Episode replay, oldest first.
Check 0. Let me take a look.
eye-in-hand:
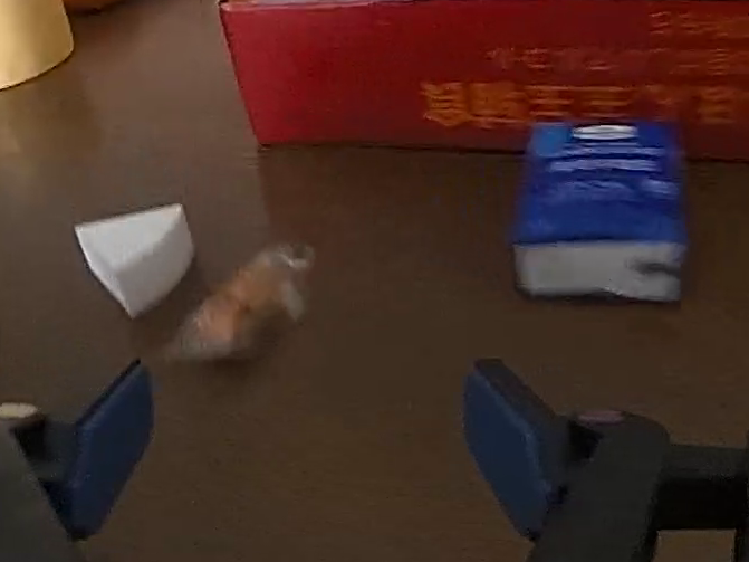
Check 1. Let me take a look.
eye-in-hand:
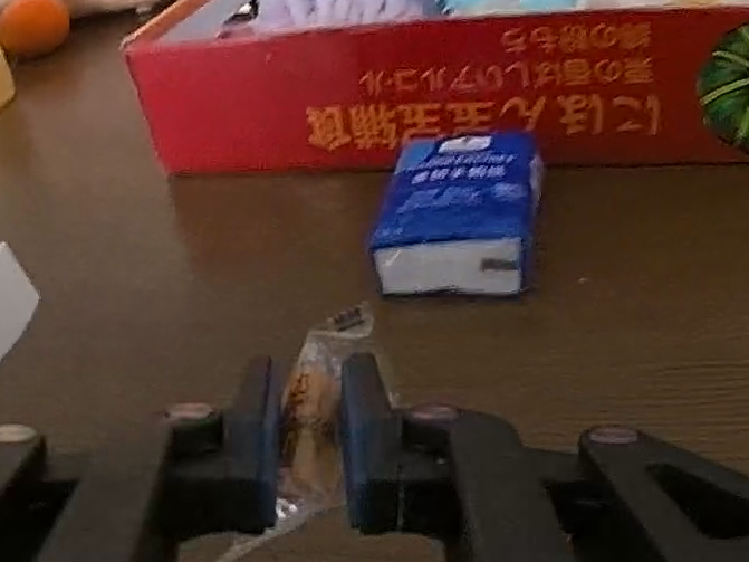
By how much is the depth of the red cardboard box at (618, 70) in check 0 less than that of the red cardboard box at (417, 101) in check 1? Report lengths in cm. 4.9
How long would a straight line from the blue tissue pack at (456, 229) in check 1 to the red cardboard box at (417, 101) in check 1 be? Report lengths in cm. 8.8
